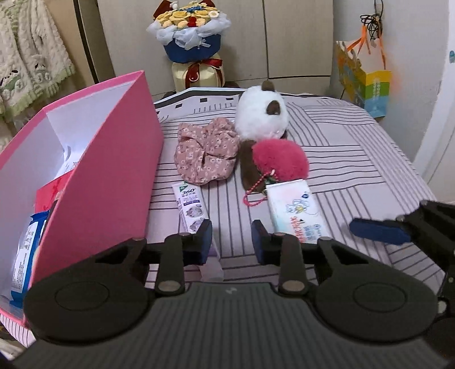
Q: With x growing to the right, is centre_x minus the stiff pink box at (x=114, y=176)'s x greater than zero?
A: Yes
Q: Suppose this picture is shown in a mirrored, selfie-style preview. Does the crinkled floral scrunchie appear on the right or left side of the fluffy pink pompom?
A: Right
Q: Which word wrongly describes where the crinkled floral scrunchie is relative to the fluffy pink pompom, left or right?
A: Right
